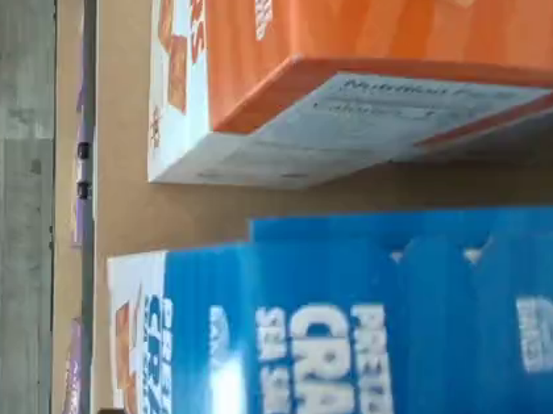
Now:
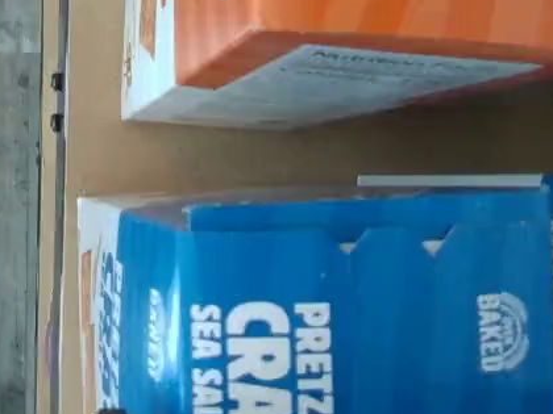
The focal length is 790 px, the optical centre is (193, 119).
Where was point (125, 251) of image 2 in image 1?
[175, 285]
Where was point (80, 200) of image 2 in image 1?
[112, 260]
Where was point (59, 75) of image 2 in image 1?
[86, 144]
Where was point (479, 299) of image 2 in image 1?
[519, 304]
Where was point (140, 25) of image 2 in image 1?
[168, 86]
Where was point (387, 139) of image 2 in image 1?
[405, 197]
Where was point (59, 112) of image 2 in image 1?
[86, 180]
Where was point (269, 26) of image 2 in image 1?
[307, 55]
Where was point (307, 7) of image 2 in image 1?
[341, 36]
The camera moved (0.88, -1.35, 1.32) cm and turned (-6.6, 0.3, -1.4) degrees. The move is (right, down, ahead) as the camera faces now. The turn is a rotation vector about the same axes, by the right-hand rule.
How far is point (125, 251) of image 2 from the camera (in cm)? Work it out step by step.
Match in image 1: (175, 285)
Lens distortion: small
With the camera's turn undone = (175, 285) rotated by (6.6, -0.3, 1.4) degrees = (168, 191)
Disparity in y = 191 - 251 = -60 px
Pixels from centre = 191 - 119 = 72 px
Depth = (focal length * move down - pixels from centre * move ahead) / disparity = (790 * (-1.35) - 72 * 1.32) / (-60) = (-1066.5 - 95.04) / (-60) = -1161.54 / (-60) = 19.4 cm
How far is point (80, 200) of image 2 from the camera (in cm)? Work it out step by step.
Match in image 1: (112, 260)
Lens distortion: small
With the camera's turn undone = (112, 260) rotated by (6.6, -0.3, 1.4) degrees = (107, 166)
Disparity in y = 166 - 200 = -34 px
Pixels from centre = 166 - 119 = 47 px
Depth = (focal length * move down - pixels from centre * move ahead) / disparity = (790 * (-1.35) - 47 * 1.32) / (-34) = (-1066.5 - 62.04) / (-34) = -1128.54 / (-34) = 33.2 cm
